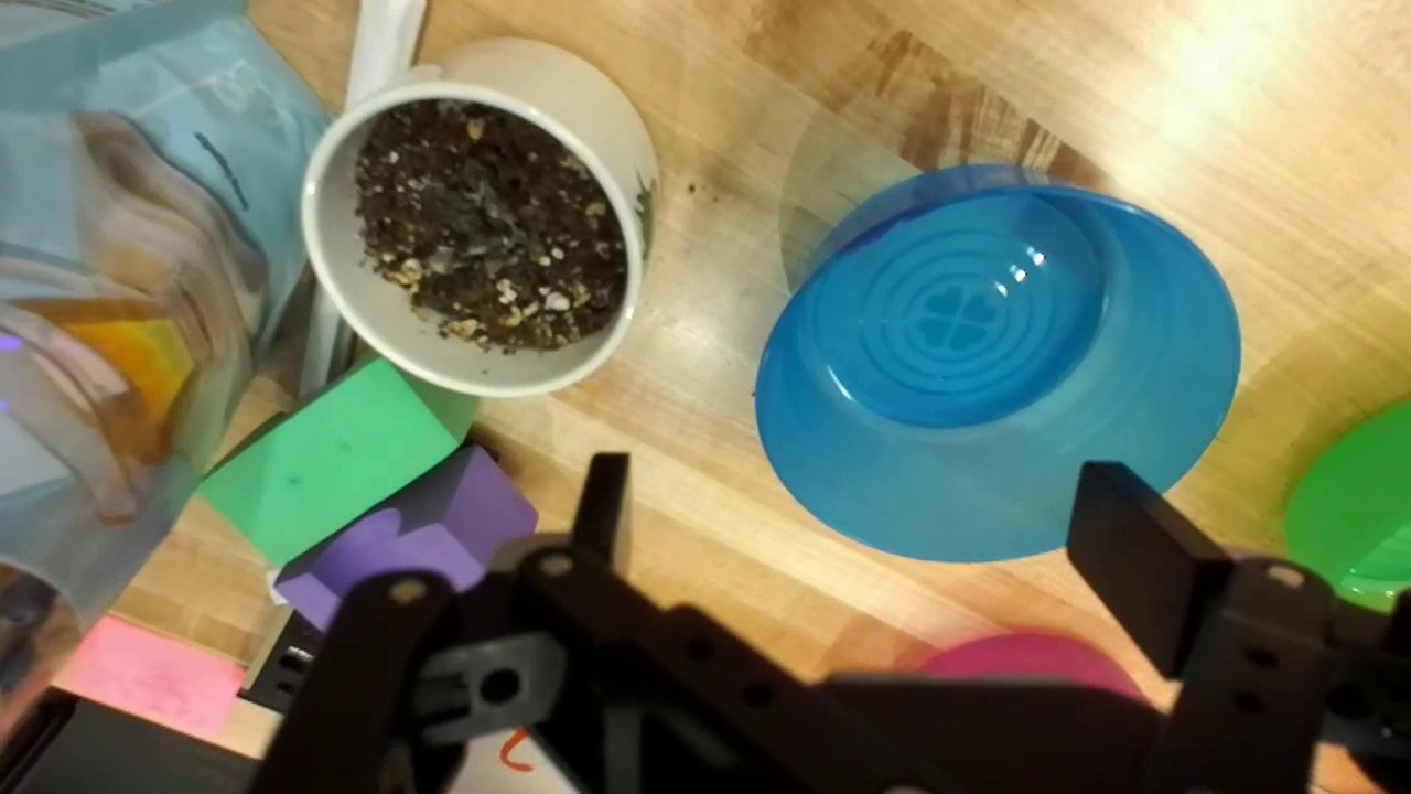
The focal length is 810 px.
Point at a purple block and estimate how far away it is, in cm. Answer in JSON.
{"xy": [413, 530], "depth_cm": 25.2}
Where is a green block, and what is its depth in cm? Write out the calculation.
Pixel: (336, 458)
Endpoints: (307, 401), (378, 503)
Size in the image = sqrt((378 - 307)**2 + (503 - 401)**2) = 124 px
True size ~ 3.9 cm
Distance from the camera = focal length * true size / size in the image = 810 * 3.9 / 124 = 25.5 cm
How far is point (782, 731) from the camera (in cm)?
7.6
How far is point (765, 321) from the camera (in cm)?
25.7
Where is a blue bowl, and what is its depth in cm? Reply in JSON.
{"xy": [992, 474], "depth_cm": 27.3}
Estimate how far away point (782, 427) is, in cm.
23.2
